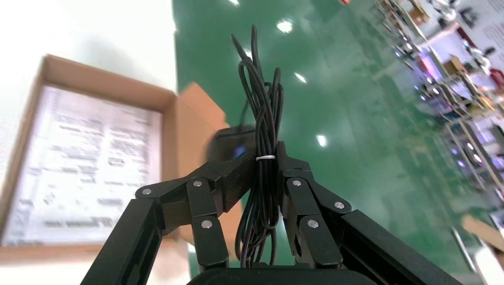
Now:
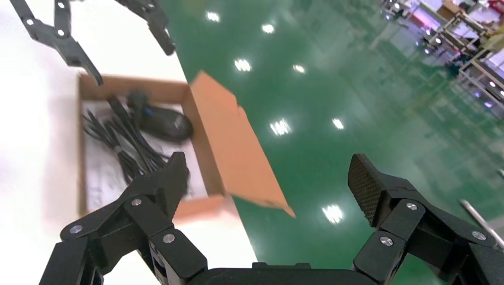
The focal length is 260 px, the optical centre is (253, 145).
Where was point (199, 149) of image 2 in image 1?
[166, 172]
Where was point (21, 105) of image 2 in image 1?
out of view
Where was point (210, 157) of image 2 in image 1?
hidden
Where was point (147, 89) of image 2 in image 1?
[126, 88]
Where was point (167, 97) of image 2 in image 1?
[148, 103]
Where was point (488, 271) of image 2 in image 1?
on the gripper
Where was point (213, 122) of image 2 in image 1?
[190, 145]
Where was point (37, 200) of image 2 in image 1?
out of view
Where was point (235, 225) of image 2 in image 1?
[181, 270]
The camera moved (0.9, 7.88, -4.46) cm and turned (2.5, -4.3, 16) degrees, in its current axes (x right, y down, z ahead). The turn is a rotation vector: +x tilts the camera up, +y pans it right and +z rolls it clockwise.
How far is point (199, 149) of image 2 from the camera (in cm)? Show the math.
Same point in image 1: (166, 172)
Lens distortion: small
Corrected for the turn = (166, 172) rotated by (-2.5, 4.3, -16) degrees = (199, 203)
Shift in y = 203 - 149 = 54 px
Pixels from centre = 203 - 145 = 58 px
Depth = (focal length · move down - pixels from centre · move ahead) / shift = (260 · 7.88 - 58 · (-4.46)) / 54 = (2048.8 - (-258.68)) / 54 = 2307.48 / 54 = 42.7 cm
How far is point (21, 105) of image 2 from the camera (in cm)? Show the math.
Same point in image 1: out of view, so can't triangulate
Estimated depth ≈ 37.1 cm
